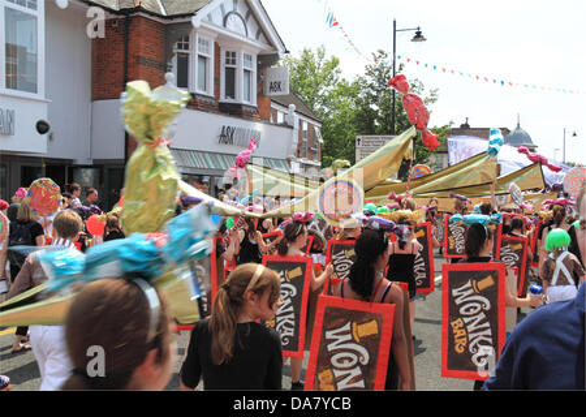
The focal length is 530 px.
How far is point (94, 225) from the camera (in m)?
7.316
